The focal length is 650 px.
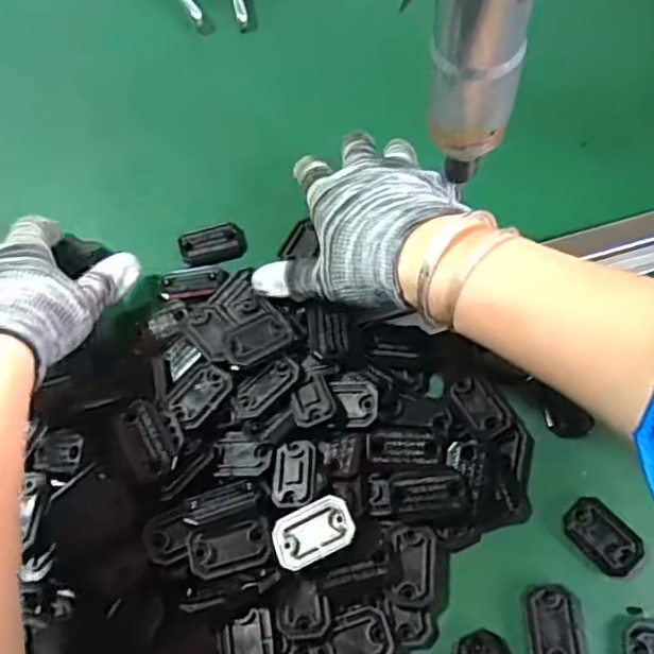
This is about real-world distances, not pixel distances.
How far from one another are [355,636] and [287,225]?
0.867 feet

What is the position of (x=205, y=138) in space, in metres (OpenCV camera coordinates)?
(-0.090, -0.140, 0.480)

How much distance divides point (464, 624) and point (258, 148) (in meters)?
0.346

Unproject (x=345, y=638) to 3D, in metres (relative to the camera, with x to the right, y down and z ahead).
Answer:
(0.010, 0.160, 0.334)

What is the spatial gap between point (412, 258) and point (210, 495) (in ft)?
0.537

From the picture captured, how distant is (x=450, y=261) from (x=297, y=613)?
7.57 inches

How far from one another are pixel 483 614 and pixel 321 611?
8.7 centimetres

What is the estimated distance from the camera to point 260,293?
0.404 metres

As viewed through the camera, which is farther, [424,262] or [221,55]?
[221,55]

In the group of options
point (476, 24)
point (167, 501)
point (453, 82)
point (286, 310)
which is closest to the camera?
point (476, 24)

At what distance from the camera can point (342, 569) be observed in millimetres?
334

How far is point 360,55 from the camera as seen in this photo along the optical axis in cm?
51.9

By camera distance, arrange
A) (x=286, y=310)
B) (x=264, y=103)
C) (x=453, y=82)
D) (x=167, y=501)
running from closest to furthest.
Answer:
(x=453, y=82) < (x=167, y=501) < (x=286, y=310) < (x=264, y=103)

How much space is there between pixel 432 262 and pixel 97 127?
306mm

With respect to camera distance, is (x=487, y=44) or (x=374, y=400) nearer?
(x=487, y=44)

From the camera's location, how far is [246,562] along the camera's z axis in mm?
331

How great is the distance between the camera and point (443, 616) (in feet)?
1.132

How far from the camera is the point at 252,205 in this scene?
1.518 feet

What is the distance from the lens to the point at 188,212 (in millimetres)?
457

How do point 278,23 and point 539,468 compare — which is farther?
point 278,23

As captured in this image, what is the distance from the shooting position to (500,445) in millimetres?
374

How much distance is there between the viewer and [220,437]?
0.371 metres

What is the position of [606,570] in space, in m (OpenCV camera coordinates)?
(0.149, 0.130, 0.345)
